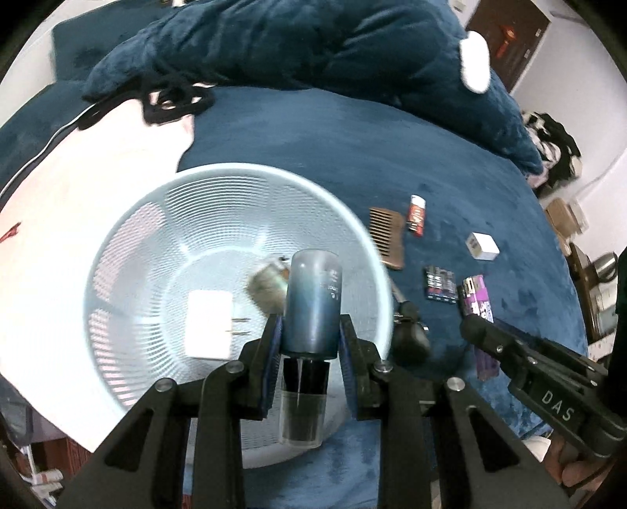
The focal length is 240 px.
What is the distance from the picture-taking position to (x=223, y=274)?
0.24 meters

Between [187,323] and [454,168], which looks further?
[454,168]

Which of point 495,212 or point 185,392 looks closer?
point 185,392

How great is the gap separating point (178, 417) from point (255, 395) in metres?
0.03

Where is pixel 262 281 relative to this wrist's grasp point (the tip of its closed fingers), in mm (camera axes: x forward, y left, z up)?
(68, 42, 18)

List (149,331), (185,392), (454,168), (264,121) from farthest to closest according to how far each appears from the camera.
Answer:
(454,168) → (264,121) → (149,331) → (185,392)

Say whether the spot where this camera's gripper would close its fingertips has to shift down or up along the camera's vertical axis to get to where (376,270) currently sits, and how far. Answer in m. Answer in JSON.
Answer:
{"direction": "up", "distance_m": 0.028}

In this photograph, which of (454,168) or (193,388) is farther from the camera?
(454,168)

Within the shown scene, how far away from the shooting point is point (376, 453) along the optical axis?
6.78 inches

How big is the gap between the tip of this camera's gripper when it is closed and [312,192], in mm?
133

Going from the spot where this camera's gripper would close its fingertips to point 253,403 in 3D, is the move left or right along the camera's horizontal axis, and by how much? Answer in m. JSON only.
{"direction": "left", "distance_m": 0.018}

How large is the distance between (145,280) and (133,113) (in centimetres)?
46.8

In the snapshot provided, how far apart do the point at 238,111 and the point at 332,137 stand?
0.21 metres

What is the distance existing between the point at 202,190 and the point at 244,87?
1.517ft

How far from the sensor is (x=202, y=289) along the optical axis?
22.7 centimetres

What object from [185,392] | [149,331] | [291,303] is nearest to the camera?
[185,392]

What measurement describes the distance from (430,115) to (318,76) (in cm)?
33.8

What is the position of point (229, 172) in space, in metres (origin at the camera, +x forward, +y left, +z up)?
(0.218, 0.082, 0.088)

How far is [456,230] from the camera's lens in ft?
1.13

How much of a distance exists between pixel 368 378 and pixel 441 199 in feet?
1.32

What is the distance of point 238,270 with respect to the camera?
0.24 metres

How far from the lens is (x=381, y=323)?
16.6cm

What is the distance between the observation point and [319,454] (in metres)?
0.17

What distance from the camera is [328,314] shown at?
0.345ft

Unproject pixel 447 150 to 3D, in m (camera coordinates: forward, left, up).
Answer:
(0.496, -0.343, 0.283)

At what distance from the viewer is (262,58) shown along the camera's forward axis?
0.41 metres

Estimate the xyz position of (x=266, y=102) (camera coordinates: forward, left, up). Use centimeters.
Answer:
(45.0, 10.3, 35.7)
